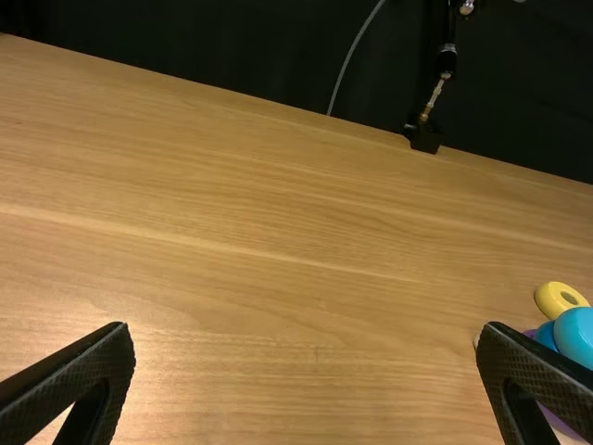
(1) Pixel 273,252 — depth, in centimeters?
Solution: Approximately 32.0 cm
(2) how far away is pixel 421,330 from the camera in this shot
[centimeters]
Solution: Approximately 29.6 cm
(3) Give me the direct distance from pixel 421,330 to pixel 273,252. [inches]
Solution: Approximately 5.5 in
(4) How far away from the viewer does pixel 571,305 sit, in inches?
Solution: Approximately 13.5 in
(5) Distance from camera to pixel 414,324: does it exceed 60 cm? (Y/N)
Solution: N
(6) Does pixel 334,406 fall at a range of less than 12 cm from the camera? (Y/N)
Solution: N
